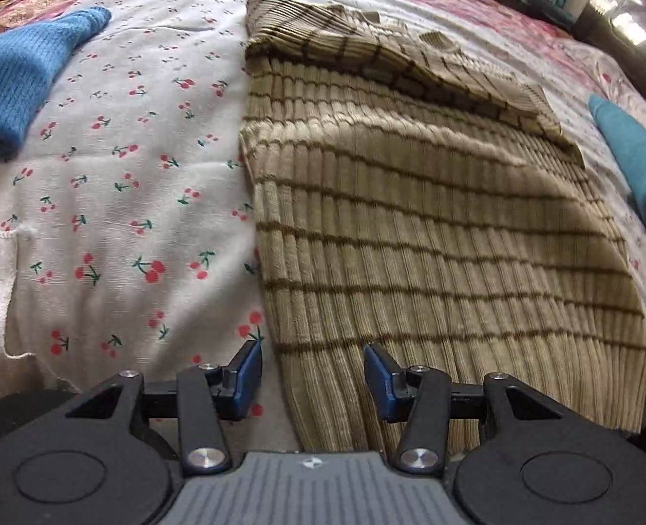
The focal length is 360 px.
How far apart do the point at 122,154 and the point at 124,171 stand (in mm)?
16

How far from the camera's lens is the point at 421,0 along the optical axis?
62.3 cm

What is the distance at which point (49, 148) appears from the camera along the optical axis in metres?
0.189

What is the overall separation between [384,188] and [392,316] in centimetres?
7.9

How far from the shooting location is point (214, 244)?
0.189 m

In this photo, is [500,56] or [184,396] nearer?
[184,396]

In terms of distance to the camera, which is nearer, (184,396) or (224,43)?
(184,396)

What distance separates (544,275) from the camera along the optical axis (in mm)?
222

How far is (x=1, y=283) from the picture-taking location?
5.46 inches

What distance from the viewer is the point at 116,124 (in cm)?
20.8

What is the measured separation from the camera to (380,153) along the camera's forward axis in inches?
8.59

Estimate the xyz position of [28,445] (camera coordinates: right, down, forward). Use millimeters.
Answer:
(-59, 37, 48)

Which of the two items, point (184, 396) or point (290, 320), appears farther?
point (290, 320)

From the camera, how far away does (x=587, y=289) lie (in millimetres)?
219

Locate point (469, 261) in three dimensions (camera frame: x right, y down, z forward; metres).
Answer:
(0.093, -0.001, 0.217)

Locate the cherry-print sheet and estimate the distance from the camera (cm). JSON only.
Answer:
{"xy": [124, 171], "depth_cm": 19.0}

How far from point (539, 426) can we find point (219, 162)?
213 mm

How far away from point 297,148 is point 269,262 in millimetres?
72
